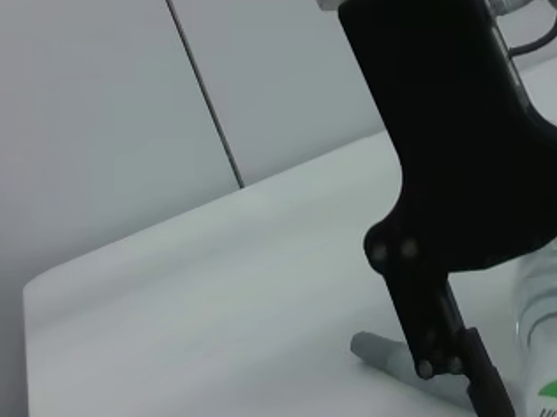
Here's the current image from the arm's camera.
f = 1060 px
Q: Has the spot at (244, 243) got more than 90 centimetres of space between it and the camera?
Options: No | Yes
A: No
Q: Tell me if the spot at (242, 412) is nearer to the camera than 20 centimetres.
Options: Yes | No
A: No
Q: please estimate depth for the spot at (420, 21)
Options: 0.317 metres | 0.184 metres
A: 0.317 metres
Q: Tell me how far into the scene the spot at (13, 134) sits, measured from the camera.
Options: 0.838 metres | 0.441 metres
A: 0.838 metres
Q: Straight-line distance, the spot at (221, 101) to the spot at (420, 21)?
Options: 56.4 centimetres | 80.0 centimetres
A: 56.4 centimetres
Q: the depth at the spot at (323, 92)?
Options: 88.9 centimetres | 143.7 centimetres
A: 88.9 centimetres
